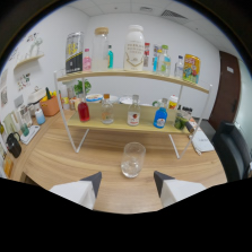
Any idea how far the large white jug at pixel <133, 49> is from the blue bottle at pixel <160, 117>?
~21.3 cm
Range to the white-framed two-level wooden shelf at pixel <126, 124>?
~32.7 cm
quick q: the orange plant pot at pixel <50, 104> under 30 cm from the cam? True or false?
false
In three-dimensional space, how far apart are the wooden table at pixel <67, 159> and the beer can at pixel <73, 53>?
~40.8 cm
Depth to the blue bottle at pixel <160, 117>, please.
~29.5 cm
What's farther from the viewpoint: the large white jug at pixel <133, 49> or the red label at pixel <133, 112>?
the red label
